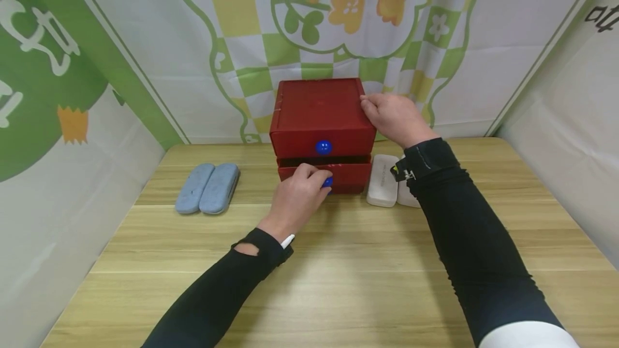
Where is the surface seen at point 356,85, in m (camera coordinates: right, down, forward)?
(0.084, -0.210, 0.512)

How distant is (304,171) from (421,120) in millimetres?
210

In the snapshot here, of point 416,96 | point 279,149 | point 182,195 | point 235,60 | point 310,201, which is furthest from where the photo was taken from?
point 416,96

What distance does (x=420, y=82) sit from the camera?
0.585 m

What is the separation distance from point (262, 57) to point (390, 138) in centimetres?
33.8

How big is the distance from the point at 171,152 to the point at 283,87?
0.426 metres

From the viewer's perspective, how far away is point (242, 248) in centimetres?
35.3

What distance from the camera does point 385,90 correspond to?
0.571m

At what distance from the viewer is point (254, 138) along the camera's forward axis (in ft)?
2.313

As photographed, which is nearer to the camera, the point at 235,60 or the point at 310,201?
the point at 310,201

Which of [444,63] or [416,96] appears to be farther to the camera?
[416,96]

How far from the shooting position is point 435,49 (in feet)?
1.697

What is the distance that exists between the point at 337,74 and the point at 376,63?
0.093 m

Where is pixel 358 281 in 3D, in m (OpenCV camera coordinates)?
(0.077, 0.222, 0.440)

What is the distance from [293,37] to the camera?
0.472 meters

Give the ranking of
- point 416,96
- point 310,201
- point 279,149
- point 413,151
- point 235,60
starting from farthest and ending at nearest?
point 416,96 > point 235,60 > point 279,149 > point 310,201 > point 413,151

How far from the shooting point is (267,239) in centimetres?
36.4

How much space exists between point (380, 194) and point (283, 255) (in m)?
0.260

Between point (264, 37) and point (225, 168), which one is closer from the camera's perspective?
point (264, 37)

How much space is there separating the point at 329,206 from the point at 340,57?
0.370 m

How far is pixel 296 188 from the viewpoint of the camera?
38.7 centimetres

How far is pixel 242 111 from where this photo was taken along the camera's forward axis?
0.602 meters

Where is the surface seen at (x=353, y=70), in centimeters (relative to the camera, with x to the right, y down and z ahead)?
(8.8, -27.7, 57.3)
